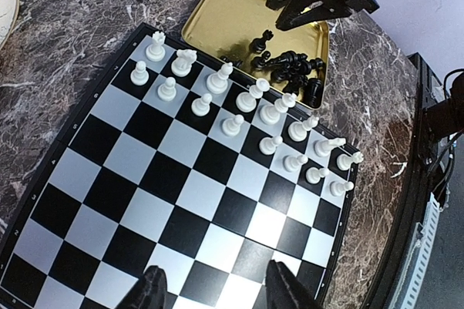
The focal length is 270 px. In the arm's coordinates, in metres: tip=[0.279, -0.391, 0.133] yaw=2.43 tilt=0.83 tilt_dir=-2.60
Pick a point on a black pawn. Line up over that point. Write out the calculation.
Black pawn: at (257, 45)
Going straight down, the gripper lands at: (172, 254)
Error right in the image ~ 0.090 m
Error up in the image ~ 0.215 m
Image right, in the arm's axes = (cos(yaw), sin(yaw)) = (cos(2.43), sin(2.43)) = (-0.757, 0.653)
Image up, in the arm's axes = (-sin(yaw), cos(yaw)) = (-0.653, -0.757)
Move = error right * image right + error up * image up = 0.090 * (-0.757, 0.653) + 0.215 * (-0.653, -0.757) = (-0.209, -0.104) m
Goal = tip + move = (0.279, -0.391) + (-0.209, -0.104) = (0.070, -0.495) m
Distance to move = sqrt((-0.209)**2 + (-0.104)**2) = 0.233 m
Lined up already (within 0.02 m)? 0.233 >= 0.02, so no
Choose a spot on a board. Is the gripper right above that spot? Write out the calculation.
Board: at (141, 185)
Going straight down, the gripper lands at: (172, 254)
Error right in the image ~ -0.025 m
Error up in the image ~ 0.052 m
Image right, in the arm's axes = (cos(yaw), sin(yaw)) = (cos(2.43), sin(2.43)) = (-0.757, 0.653)
Image up, in the arm's axes = (-sin(yaw), cos(yaw)) = (-0.653, -0.757)
Move = error right * image right + error up * image up = -0.025 * (-0.757, 0.653) + 0.052 * (-0.653, -0.757) = (-0.015, -0.056) m
Goal = tip + move = (0.279, -0.391) + (-0.015, -0.056) = (0.264, -0.447) m
Distance to move = sqrt((-0.015)**2 + (-0.056)**2) = 0.058 m
Lined up (within 0.02 m)? 0.058 >= 0.02, so no
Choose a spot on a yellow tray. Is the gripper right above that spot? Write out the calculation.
Yellow tray: at (231, 15)
Going straight down, the gripper lands at: (172, 254)
Error right in the image ~ 0.063 m
Error up in the image ~ 0.262 m
Image right, in the arm's axes = (cos(yaw), sin(yaw)) = (cos(2.43), sin(2.43)) = (-0.757, 0.653)
Image up, in the arm's axes = (-sin(yaw), cos(yaw)) = (-0.653, -0.757)
Move = error right * image right + error up * image up = 0.063 * (-0.757, 0.653) + 0.262 * (-0.653, -0.757) = (-0.219, -0.157) m
Goal = tip + move = (0.279, -0.391) + (-0.219, -0.157) = (0.060, -0.548) m
Distance to move = sqrt((-0.219)**2 + (-0.157)**2) = 0.269 m
Lined up (within 0.02 m)? 0.269 >= 0.02, so no
